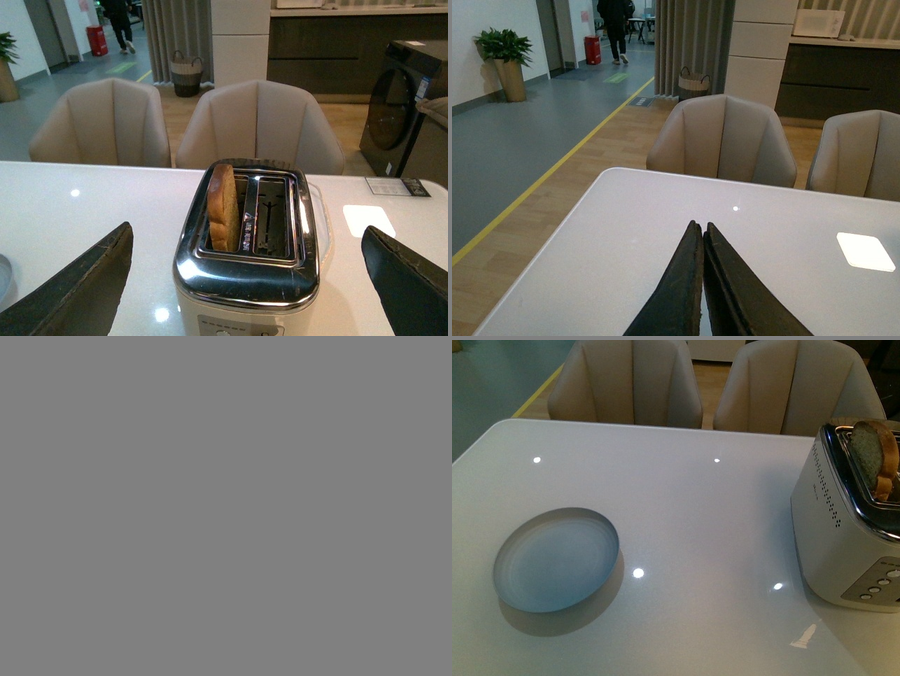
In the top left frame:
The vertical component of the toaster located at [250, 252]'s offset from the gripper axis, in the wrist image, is 15.0 cm down.
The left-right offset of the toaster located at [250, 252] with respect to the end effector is 1.9 cm right.
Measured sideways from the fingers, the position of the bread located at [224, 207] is 0.8 cm left.
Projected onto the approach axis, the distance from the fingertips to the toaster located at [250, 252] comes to 13.5 cm.
